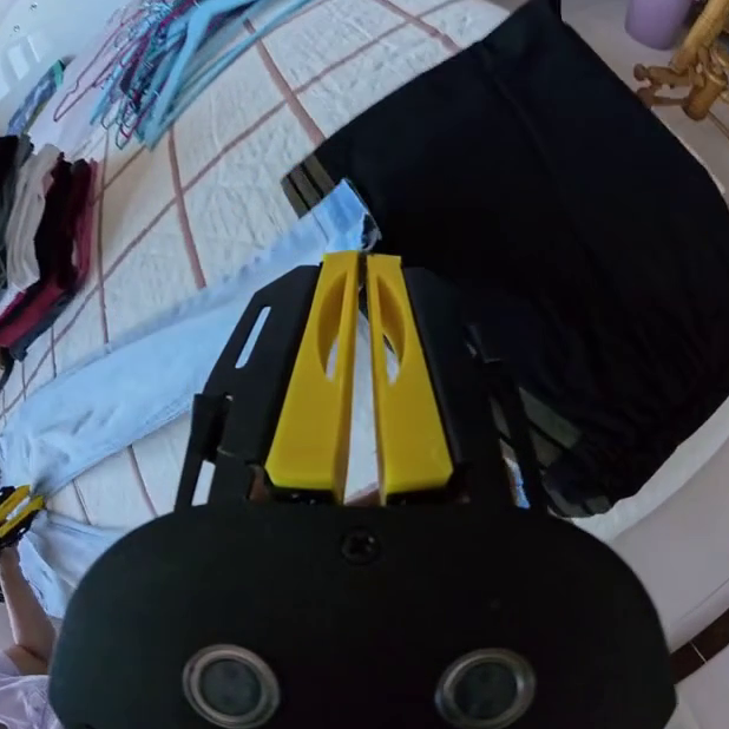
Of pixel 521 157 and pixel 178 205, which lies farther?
pixel 178 205

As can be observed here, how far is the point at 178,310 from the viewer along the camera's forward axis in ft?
1.08

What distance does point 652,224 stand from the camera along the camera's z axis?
0.16 meters

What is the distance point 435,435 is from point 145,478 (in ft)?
1.33

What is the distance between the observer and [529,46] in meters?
0.19

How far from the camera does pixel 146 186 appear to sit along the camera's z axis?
0.38 metres

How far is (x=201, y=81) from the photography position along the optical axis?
1.199 feet

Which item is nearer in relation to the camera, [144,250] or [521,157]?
[521,157]

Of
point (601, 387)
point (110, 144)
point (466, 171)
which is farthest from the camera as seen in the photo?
point (110, 144)

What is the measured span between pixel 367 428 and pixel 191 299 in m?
0.23

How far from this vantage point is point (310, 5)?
313 mm

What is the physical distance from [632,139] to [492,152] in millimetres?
121

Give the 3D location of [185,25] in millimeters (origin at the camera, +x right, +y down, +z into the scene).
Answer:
(-348, -605, 340)

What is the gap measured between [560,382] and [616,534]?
15.1cm

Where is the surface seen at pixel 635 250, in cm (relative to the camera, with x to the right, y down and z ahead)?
(18.4, -6.7, 16.9)

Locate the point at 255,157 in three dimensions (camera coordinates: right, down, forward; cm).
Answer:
(-12.7, -23.0, 31.4)

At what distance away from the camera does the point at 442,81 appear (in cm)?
23.4

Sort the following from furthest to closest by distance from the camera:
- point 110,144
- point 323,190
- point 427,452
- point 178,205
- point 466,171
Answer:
1. point 110,144
2. point 178,205
3. point 323,190
4. point 466,171
5. point 427,452

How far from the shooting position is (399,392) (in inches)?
3.04

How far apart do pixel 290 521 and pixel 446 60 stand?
0.39 meters

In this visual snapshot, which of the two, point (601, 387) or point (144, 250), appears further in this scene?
point (144, 250)

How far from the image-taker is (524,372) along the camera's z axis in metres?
0.20

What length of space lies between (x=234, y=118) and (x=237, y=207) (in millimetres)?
152
